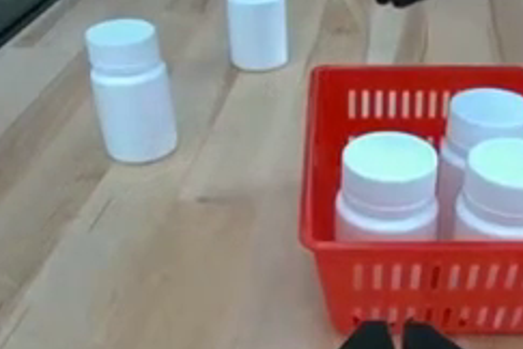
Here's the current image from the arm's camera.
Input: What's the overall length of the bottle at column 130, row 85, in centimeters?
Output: 7.5 centimeters
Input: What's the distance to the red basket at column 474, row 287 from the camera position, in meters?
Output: 0.259 meters
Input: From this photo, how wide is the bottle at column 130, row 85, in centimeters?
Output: 3.8 centimeters
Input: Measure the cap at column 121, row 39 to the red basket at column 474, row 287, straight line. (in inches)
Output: 8.8 inches
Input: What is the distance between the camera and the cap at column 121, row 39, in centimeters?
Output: 35.7 centimeters
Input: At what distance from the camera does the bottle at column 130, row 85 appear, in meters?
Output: 0.365 meters
